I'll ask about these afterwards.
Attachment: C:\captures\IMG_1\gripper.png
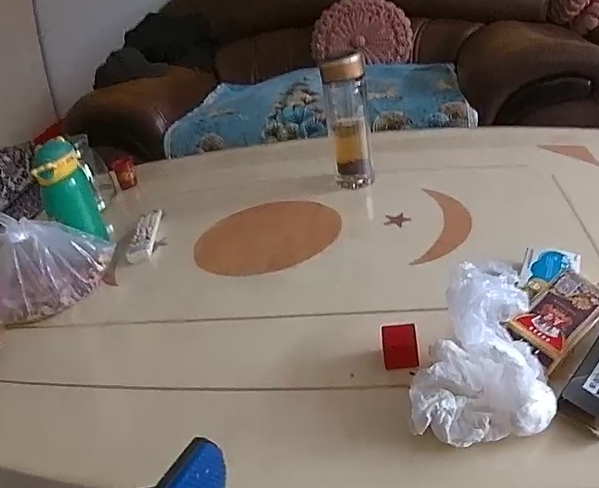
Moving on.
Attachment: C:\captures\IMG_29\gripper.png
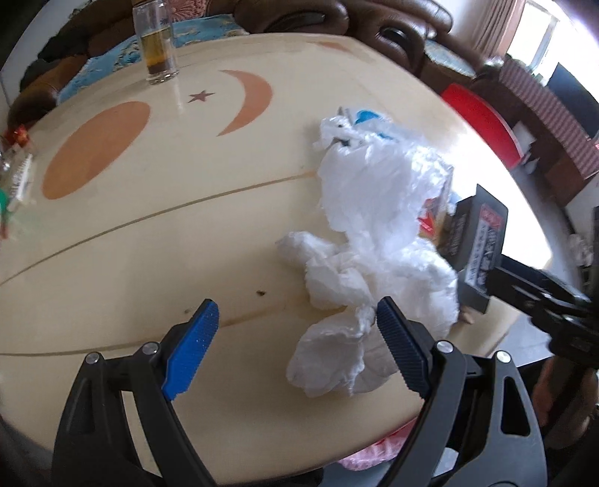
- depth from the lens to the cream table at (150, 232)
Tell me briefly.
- It's roughly 15.8 centimetres from the lens.
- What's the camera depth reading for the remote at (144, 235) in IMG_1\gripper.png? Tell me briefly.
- 70.8 centimetres from the camera.
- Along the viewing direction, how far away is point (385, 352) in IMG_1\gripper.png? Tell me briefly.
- Close to 39.7 centimetres.
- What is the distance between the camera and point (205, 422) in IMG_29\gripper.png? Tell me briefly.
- The depth is 10.4 centimetres.
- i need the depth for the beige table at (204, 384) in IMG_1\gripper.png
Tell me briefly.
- The depth is 44.1 centimetres.
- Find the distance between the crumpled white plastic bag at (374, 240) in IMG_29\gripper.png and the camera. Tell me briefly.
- Its depth is about 10.2 centimetres.
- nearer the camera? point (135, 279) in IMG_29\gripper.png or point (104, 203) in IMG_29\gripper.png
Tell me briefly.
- Point (135, 279) in IMG_29\gripper.png is closer to the camera.
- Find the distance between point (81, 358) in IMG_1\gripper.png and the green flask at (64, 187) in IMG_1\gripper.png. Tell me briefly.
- 26.5 centimetres or so.
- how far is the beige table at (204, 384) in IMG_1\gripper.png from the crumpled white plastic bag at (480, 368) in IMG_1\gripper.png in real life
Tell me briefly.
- ~25.9 centimetres
